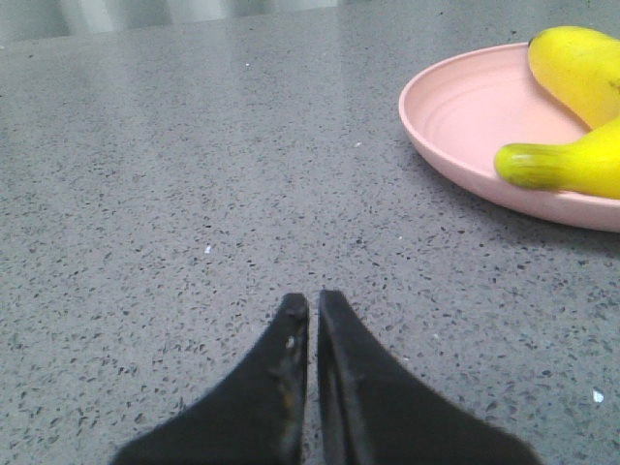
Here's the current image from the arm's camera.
Which way should the pink plate at (464, 116) slide to get farther from the centre of the photo, right or left?
=> right
If the pink plate at (464, 116) were knocked straight sideways toward the farther of the photo's left and right edges, which edge would it head for, right or left?
=> left
